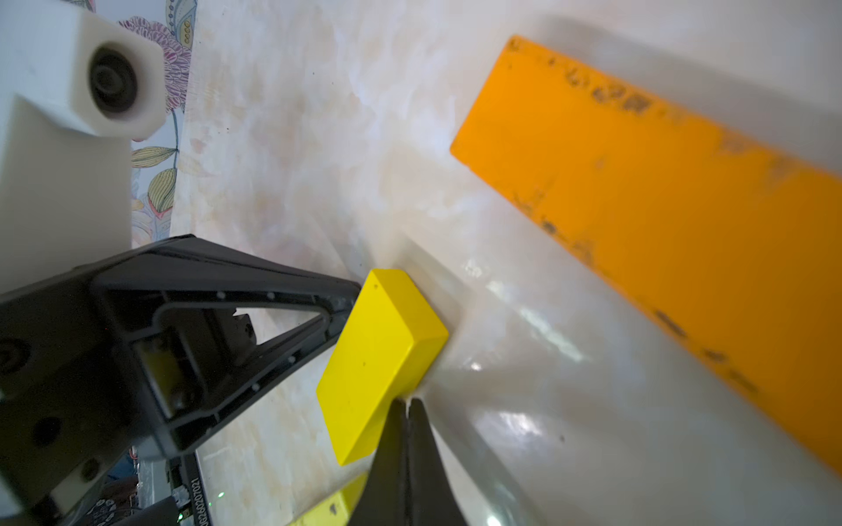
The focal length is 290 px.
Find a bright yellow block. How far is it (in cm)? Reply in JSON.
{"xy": [393, 338], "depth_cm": 8.4}
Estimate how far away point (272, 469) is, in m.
0.18
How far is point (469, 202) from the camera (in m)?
0.09
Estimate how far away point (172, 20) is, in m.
0.32
